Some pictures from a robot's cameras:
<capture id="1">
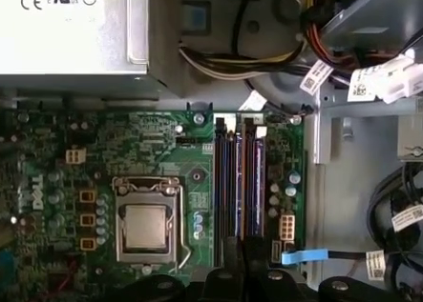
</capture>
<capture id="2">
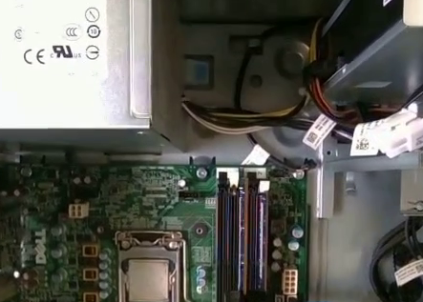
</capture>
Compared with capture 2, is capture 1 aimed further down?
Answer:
yes
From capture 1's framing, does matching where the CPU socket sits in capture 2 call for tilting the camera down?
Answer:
no
